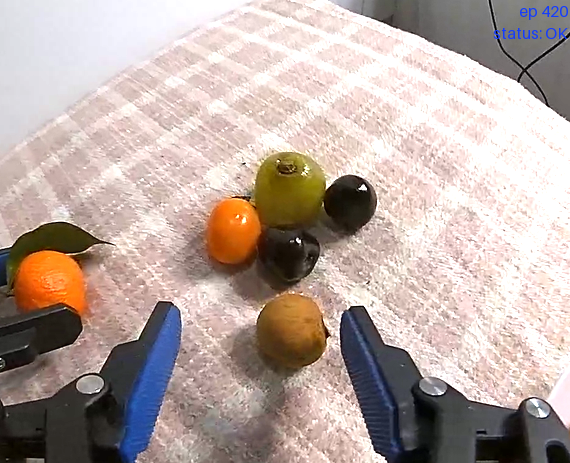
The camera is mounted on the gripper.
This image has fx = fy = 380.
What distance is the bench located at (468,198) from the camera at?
The camera is 0.175 meters from the bench located at (468,198).

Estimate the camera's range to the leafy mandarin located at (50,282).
Looks like 0.131 meters.

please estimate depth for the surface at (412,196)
Its depth is about 0.180 meters.

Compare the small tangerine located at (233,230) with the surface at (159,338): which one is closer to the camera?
The surface at (159,338), I think.

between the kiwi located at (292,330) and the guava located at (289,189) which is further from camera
That's the guava.

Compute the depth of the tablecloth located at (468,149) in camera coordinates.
0.193 meters or so.

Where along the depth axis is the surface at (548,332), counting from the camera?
0.134 meters or so.

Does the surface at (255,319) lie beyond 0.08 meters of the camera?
Yes.

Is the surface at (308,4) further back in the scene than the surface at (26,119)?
Yes.

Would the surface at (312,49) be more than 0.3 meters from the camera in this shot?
No.

